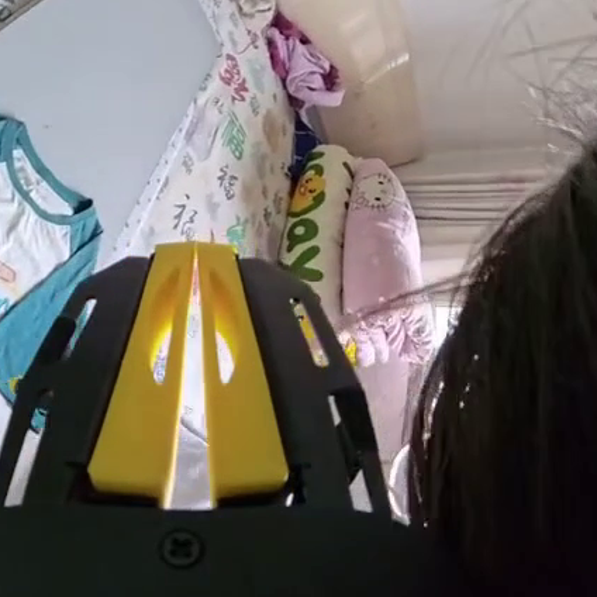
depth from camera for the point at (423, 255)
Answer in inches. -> 76.0
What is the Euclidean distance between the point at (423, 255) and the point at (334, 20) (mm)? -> 1194
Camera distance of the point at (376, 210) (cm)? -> 148.1
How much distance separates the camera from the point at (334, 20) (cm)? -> 157.3
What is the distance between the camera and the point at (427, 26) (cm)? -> 162.3
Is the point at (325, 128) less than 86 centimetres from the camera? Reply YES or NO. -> NO
